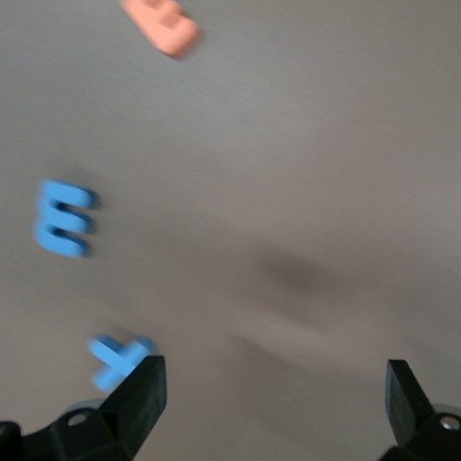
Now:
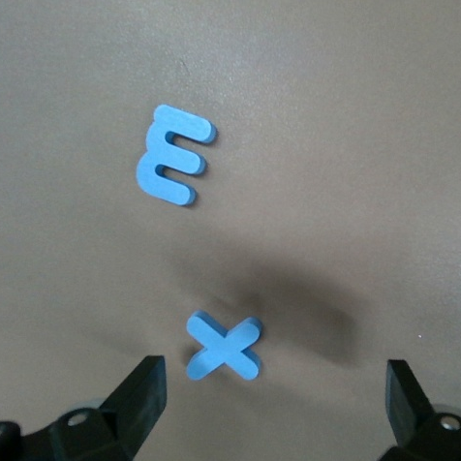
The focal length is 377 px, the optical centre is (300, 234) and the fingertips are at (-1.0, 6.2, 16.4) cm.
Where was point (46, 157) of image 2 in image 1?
out of view
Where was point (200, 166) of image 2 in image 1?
[88, 225]
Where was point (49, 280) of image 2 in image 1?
out of view
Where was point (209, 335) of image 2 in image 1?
[111, 356]
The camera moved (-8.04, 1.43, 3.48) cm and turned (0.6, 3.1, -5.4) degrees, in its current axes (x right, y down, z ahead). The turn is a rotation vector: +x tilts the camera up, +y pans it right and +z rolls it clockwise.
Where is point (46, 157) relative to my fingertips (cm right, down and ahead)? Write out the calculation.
In image 1: out of view, so can't triangulate
Depth ~ 15.9 cm
Right of the camera ~ -10.9 cm
Down from the camera ~ -3.3 cm
From the fingertips = (right, down, depth) - fingertips = (-10.9, -3.3, 15.9) - (-1.0, 6.2, 16.4) = (-9.9, -9.5, -0.5) cm
If I closed now, would that point be between the fingertips? no
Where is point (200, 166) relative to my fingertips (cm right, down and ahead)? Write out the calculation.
In image 1: (88, 225)
Lens distortion: small
With the camera's turn undone = (88, 225) rotated by (-0.6, -3.1, 5.4) degrees = (62, 207)
Disparity in x = 62 - 200 = -138 px
Pixels from centre = 62 - 300 = -238 px
Depth = (focal length * move right - pixels from centre * move ahead) / disparity = (377 * (-8.04) - (-238) * 3.48) / (-138) = (-3031.08 - (-828.24)) / (-138) = -2202.84 / (-138) = 16.0 cm
Right of the camera = (x - centre x) * depth / focal length = (200 - 300) * 16.0 / 377 = -4.2 cm
Down from the camera = (y - centre y) * depth / focal length = (166 - 234) * 16.0 / 377 = -2.9 cm
From the fingertips = (right, down, depth) - fingertips = (-4.2, -2.9, 16.0) - (-1.0, 6.2, 16.4) = (-3.2, -9.1, -0.4) cm
If I closed now, would that point be between the fingertips? no
